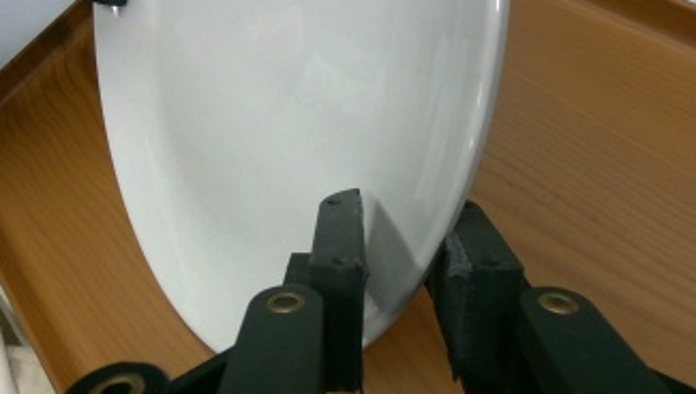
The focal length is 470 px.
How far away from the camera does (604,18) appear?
0.186m

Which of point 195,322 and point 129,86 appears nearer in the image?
point 195,322

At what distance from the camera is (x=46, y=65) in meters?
0.281

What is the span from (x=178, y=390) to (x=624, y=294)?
13.8 centimetres

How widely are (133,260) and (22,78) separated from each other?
0.159 metres

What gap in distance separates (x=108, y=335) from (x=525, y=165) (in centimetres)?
18.1

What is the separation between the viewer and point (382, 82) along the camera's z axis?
10.2cm

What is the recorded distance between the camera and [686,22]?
169 millimetres

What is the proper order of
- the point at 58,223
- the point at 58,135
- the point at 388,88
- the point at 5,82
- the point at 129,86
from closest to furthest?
1. the point at 388,88
2. the point at 129,86
3. the point at 58,223
4. the point at 58,135
5. the point at 5,82

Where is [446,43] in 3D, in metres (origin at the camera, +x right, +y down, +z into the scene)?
(0.017, -0.027, 0.082)

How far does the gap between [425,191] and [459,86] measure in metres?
0.021

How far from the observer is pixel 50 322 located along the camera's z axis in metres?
0.204

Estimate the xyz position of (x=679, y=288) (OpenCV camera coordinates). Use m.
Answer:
(0.103, 0.028, 0.141)

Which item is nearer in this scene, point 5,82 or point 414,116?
point 414,116

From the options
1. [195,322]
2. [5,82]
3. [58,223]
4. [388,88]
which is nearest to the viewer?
[388,88]

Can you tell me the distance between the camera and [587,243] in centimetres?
15.4

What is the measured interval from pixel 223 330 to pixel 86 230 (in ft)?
0.337

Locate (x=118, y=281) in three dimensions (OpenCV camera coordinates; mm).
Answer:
(-100, 37, 203)

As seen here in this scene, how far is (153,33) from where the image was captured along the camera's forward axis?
19.5cm

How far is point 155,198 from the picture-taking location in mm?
199

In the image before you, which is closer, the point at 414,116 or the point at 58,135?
the point at 414,116

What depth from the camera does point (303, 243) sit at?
0.145 m

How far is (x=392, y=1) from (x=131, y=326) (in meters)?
0.167
